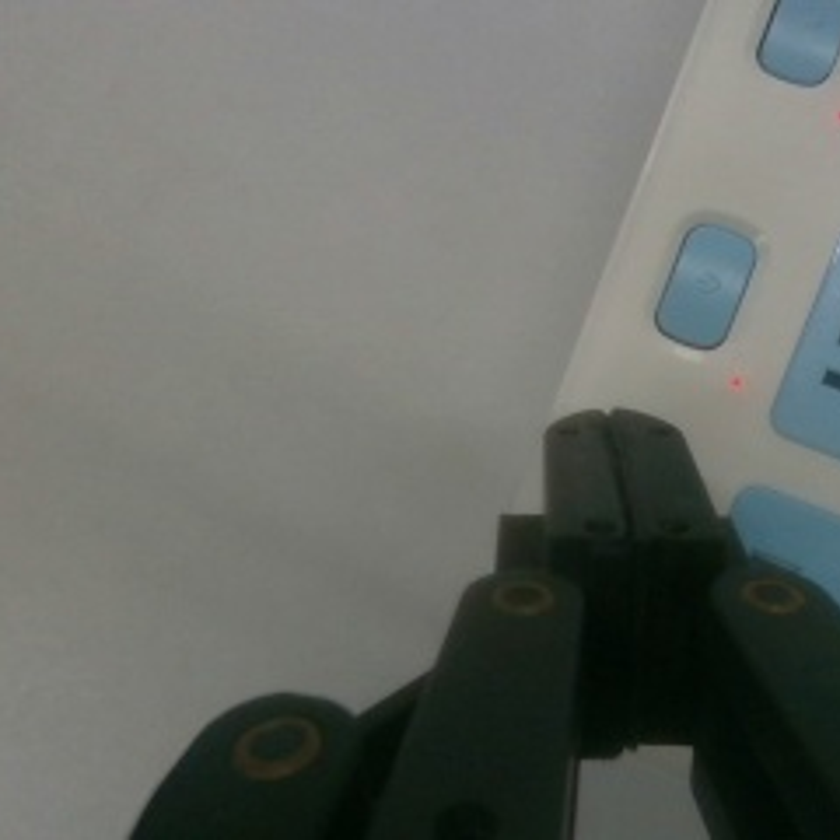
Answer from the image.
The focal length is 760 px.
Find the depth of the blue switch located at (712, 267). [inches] 4.6 in
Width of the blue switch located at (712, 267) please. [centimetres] 1.1 cm
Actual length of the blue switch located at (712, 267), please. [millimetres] 18 mm
